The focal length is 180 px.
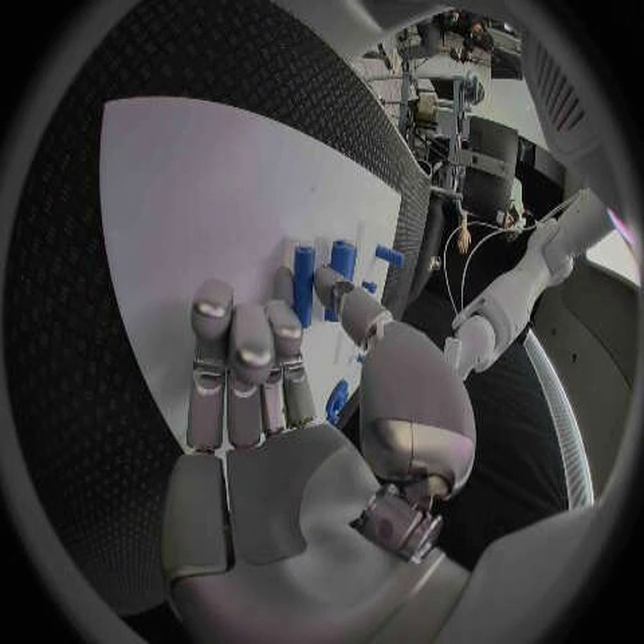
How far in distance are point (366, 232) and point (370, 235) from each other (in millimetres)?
15

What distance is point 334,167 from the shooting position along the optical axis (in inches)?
5.59

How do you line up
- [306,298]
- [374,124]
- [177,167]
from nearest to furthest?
[177,167], [306,298], [374,124]

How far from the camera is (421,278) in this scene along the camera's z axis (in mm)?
1194

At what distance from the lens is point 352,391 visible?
41.4cm

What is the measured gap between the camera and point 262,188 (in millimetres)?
102

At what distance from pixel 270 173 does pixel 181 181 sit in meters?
0.057

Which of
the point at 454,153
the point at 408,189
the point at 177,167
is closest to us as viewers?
the point at 177,167

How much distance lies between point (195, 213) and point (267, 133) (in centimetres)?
6.2

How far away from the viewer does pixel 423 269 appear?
1.159 metres

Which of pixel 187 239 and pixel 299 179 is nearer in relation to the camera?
pixel 187 239

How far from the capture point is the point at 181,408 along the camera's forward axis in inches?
4.06

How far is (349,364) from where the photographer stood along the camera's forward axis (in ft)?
1.081

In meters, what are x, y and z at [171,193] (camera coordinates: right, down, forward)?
(-0.074, -0.051, 0.063)

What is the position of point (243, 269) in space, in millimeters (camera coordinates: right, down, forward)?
(-50, -28, 113)

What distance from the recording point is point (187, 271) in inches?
3.32

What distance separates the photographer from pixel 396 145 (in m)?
0.230

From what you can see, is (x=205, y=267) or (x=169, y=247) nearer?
(x=169, y=247)

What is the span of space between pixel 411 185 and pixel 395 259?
21.9 centimetres

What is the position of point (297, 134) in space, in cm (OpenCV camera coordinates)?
(-1.5, -10.9, 10.4)

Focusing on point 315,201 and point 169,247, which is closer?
point 169,247

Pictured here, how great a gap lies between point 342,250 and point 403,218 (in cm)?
27.8
